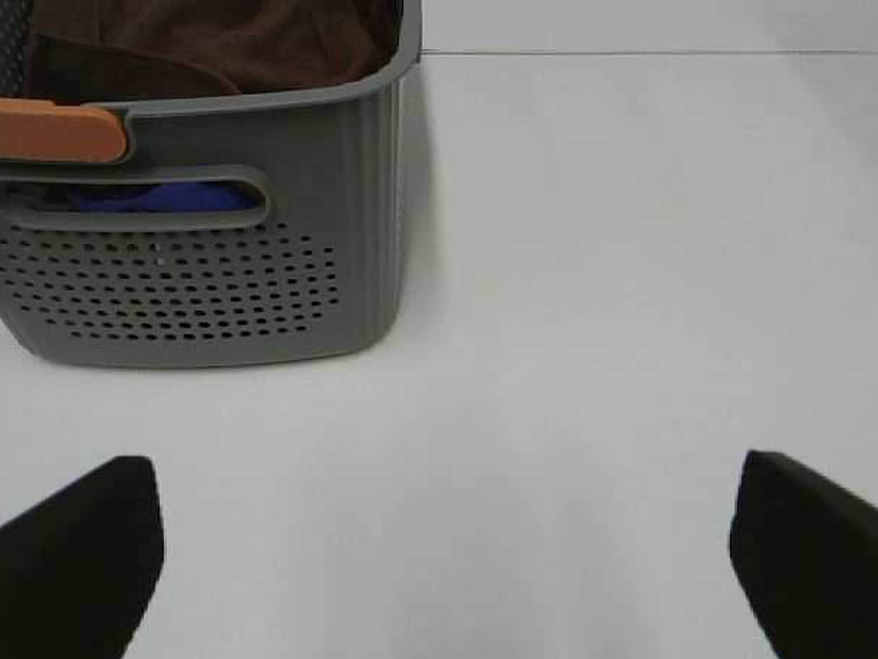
The vertical component of the orange handle's offset from the gripper axis, in the wrist image, is 3.9 cm up.
Compared with the jaws, the orange handle is off to the left.
To grasp the grey perforated basket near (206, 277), the jaws have to slide left.
